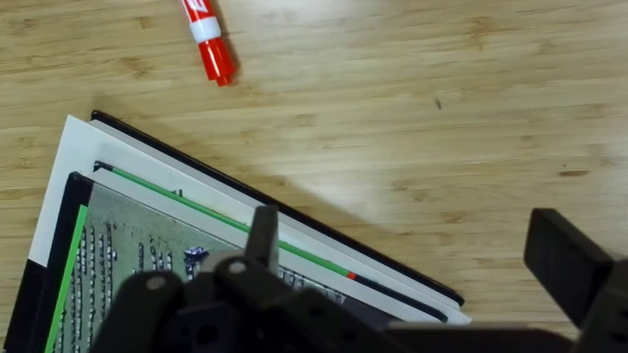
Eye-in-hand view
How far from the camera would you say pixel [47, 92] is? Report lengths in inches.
12.7in
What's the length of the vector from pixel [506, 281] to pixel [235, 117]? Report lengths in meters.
0.214m
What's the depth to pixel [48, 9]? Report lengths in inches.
12.0in
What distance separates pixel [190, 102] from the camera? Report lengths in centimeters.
30.8cm
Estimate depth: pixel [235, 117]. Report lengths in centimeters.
30.6cm
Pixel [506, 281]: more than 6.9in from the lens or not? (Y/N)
Y
